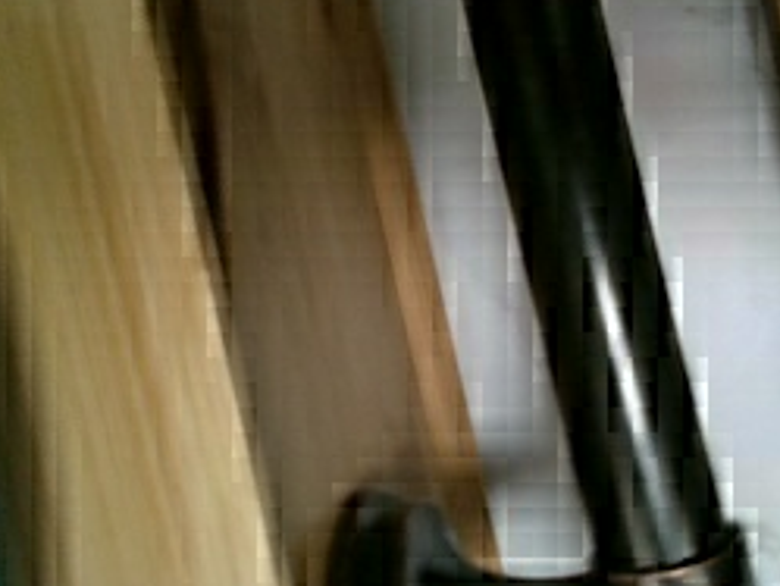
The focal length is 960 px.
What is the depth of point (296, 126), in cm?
16.2
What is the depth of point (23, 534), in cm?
11.5
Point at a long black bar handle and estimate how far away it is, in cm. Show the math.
Pixel: (662, 531)
Endpoints: (524, 250), (645, 219)
Span in pixels = sqrt((645 - 524)^2 + (250 - 219)^2) = 125 px
Physical span: about 1.9 cm
Depth = focal length * physical span / span in pixels = 960 * 1.9 / 125 = 14.6 cm
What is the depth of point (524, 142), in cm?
14.9
